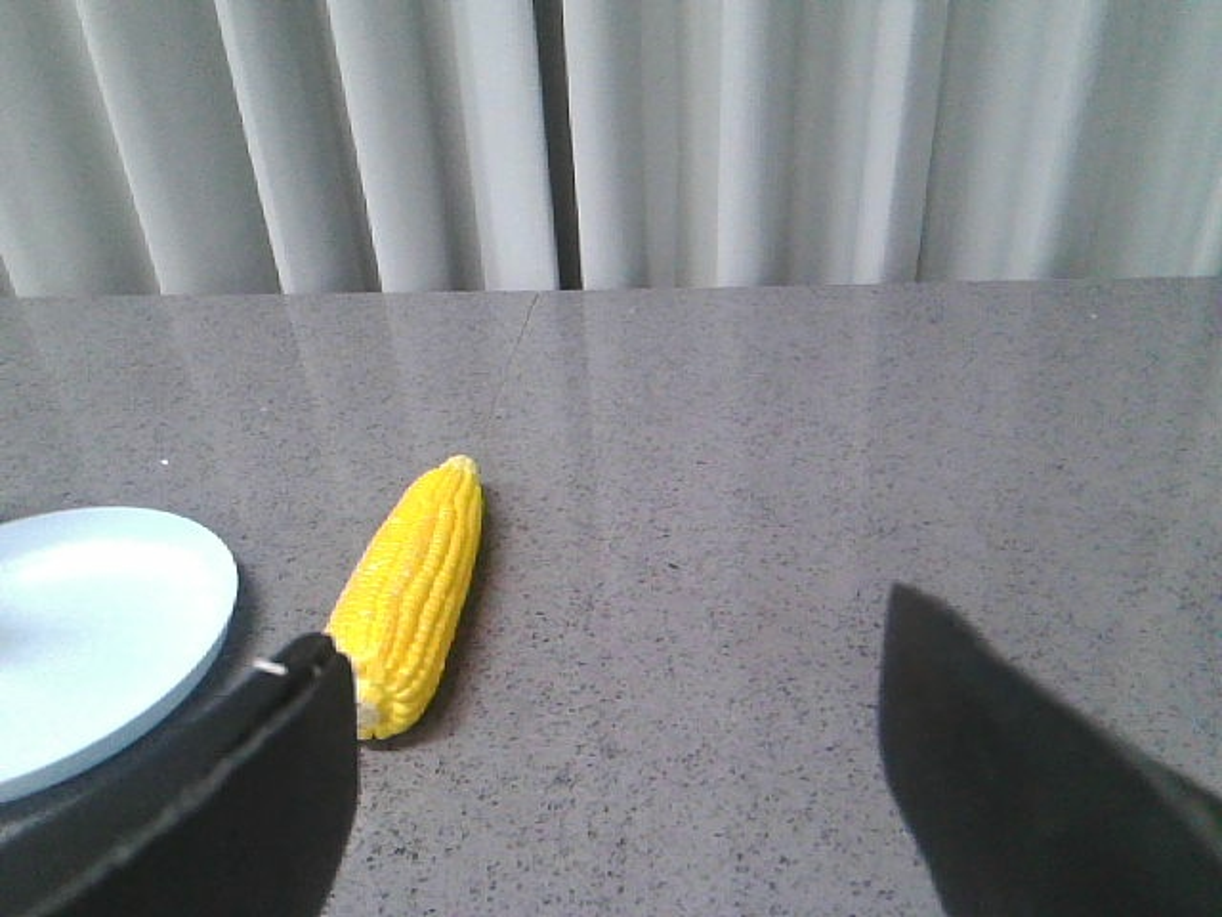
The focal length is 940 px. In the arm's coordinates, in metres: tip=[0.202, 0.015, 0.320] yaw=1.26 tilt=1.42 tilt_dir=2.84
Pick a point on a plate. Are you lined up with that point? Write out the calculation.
Plate: at (117, 593)
Going straight down, the gripper lands: below the picture
Error right in the picture ~ -0.262 m
Error up in the picture ~ 0.282 m
Picture right, in the arm's axes = (cos(yaw), sin(yaw)) = (cos(1.26), sin(1.26)) = (0.306, 0.952)
Picture up, in the arm's axes = (-sin(yaw), cos(yaw)) = (-0.952, 0.306)
Move = error right * picture right + error up * picture up = -0.262 * (0.306, 0.952) + 0.282 * (-0.952, 0.306) = (-0.349, -0.163) m
Target = tip + move = (0.202, 0.015) + (-0.349, -0.163) = (-0.147, -0.148) m
Length of the move = sqrt((-0.349)**2 + (-0.163)**2) = 0.385 m
Lined up (within 0.02 m)? 0.385 >= 0.02, so no
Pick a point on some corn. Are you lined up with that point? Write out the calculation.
Corn: at (392, 621)
Going straight down, the gripper lands: below the picture
Error right in the picture ~ -0.102 m
Error up in the picture ~ 0.203 m
Picture right, in the arm's axes = (cos(yaw), sin(yaw)) = (cos(1.26), sin(1.26)) = (0.306, 0.952)
Picture up, in the arm's axes = (-sin(yaw), cos(yaw)) = (-0.952, 0.306)
Move = error right * picture right + error up * picture up = -0.102 * (0.306, 0.952) + 0.203 * (-0.952, 0.306) = (-0.224, -0.035) m
Target = tip + move = (0.202, 0.015) + (-0.224, -0.035) = (-0.022, -0.020) m
Length of the move = sqrt((-0.224)**2 + (-0.035)**2) = 0.227 m
Lined up (within 0.02 m)? 0.227 >= 0.02, so no
